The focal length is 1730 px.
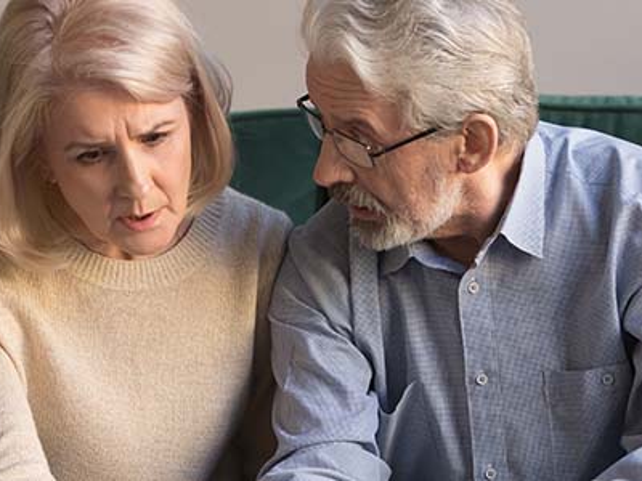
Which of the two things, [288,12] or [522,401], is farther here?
[288,12]

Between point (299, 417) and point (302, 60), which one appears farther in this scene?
point (302, 60)

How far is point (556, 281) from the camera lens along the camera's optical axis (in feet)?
5.99

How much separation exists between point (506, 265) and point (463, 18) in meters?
0.28

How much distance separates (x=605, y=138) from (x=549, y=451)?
35 cm

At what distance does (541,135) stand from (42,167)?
1.78ft

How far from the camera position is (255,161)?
2194 mm

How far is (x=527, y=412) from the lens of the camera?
184cm

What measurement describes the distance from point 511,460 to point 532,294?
179 mm

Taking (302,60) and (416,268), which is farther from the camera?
(302,60)

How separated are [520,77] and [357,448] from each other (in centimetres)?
42

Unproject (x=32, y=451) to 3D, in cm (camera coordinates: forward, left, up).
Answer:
(177, 30, -22)

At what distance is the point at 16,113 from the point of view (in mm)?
1735

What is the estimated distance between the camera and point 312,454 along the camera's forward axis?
5.91 ft

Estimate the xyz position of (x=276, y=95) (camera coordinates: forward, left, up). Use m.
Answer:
(2.87, 0.07, 0.24)

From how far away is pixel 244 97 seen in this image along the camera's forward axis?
9.42 feet

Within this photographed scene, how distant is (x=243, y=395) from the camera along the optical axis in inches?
76.4

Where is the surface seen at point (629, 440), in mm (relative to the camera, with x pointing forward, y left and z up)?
(1761, -312, -202)

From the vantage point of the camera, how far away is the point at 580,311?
5.94 feet

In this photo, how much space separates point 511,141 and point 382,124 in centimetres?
15

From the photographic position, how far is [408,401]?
188cm
